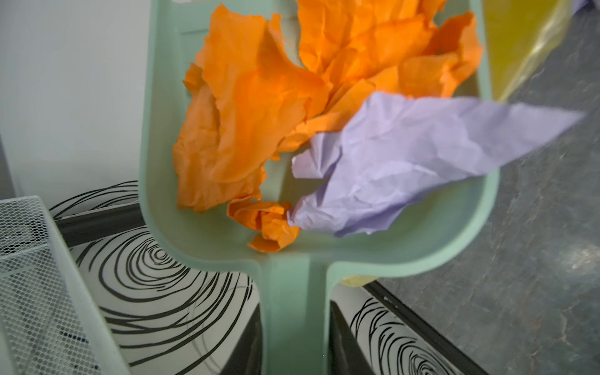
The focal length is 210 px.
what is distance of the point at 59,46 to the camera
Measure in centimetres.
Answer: 24.2 cm or so.
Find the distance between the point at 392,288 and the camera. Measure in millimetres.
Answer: Roughly 392 mm from the viewpoint.
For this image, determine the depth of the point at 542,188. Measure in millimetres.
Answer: That's 263 mm.
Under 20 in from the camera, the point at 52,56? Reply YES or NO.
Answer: YES.
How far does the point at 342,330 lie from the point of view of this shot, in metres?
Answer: Around 0.072 m.
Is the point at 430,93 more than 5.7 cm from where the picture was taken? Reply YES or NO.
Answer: YES.
